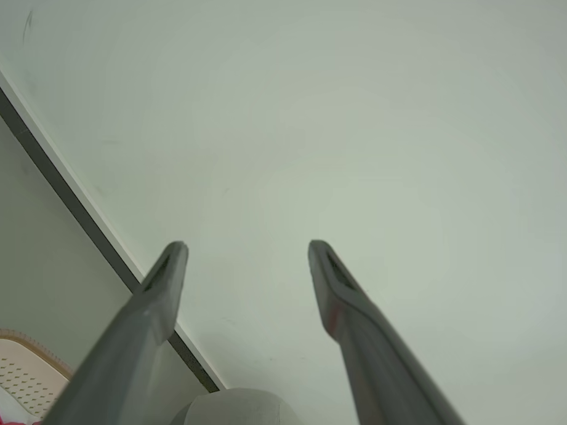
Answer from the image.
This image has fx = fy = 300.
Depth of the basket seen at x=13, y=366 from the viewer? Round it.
approximately 13 inches
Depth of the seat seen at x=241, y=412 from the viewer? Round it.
approximately 24 inches
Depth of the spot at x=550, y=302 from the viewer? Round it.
approximately 34 inches
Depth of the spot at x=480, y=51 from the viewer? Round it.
approximately 24 inches
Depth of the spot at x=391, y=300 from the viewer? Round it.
approximately 33 inches
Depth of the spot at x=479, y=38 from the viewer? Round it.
approximately 23 inches
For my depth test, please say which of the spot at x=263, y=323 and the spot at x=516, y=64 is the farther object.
the spot at x=263, y=323
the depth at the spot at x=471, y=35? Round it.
approximately 23 inches
